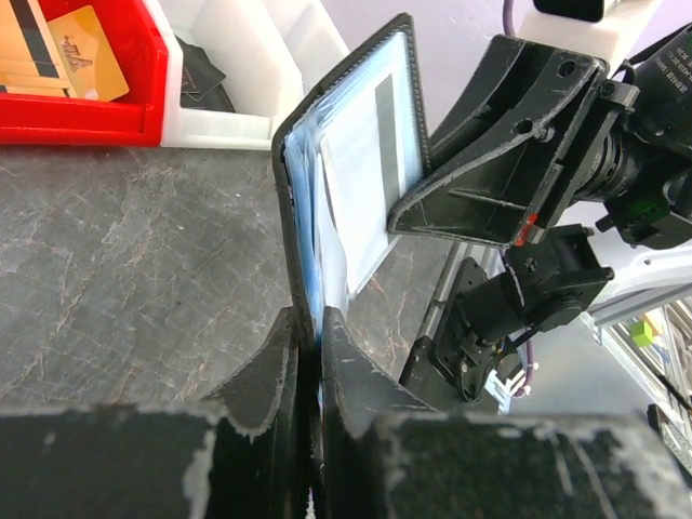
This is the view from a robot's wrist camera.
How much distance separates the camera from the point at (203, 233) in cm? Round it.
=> 36
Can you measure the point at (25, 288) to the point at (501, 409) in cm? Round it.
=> 45
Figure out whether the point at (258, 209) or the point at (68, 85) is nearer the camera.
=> point at (68, 85)
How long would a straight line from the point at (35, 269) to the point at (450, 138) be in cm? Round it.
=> 25
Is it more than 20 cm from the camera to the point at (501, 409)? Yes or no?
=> yes
